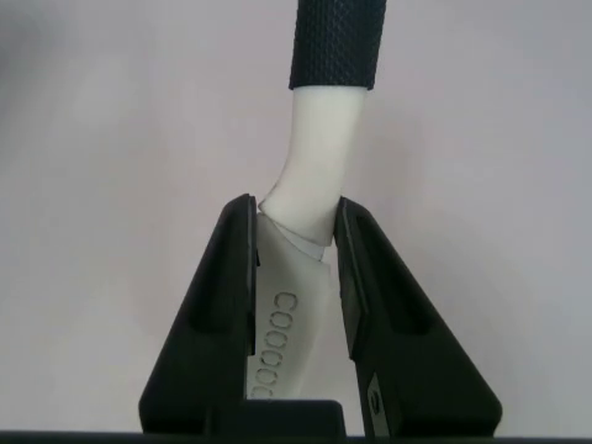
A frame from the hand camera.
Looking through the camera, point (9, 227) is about 24.7 centimetres away.
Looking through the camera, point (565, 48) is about 37.6 centimetres away.
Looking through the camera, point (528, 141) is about 34.3 centimetres away.
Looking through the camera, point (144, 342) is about 24.3 centimetres away.
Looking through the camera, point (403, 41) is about 35.1 centimetres away.
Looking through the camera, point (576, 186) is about 33.7 centimetres away.
